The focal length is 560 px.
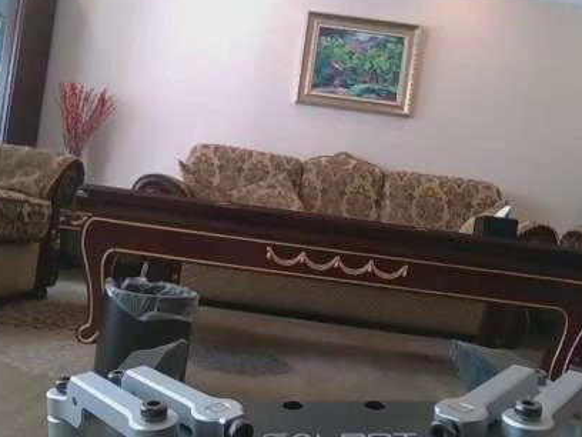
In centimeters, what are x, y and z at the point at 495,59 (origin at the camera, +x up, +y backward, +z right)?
(110.9, -389.2, 142.7)

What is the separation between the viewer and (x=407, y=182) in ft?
11.785

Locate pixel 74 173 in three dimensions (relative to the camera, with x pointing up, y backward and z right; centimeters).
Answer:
(20.9, -260.7, -100.7)

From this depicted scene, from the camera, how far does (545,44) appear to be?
3.887m

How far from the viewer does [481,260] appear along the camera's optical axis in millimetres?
1775

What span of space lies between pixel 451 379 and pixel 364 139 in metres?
2.219

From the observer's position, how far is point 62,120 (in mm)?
3970

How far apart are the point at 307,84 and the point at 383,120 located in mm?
582

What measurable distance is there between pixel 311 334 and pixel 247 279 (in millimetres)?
510

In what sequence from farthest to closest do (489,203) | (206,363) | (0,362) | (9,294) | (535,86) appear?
(535,86) > (489,203) > (9,294) > (206,363) > (0,362)

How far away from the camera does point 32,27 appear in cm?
370.7

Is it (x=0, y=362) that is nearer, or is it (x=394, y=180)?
(x=0, y=362)

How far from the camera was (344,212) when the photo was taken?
3.489 metres

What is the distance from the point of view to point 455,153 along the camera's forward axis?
12.718 feet

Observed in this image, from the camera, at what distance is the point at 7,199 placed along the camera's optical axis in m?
1.984

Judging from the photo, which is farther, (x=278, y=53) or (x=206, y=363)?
(x=278, y=53)

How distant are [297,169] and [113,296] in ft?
8.084

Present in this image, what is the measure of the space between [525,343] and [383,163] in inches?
59.53

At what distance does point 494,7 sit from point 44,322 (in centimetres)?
350.8

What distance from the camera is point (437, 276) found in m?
1.786

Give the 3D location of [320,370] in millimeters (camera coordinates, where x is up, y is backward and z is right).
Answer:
(-507, -1858, 97)

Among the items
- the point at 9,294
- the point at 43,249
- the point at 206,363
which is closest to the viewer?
the point at 206,363

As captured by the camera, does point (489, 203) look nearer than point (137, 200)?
No
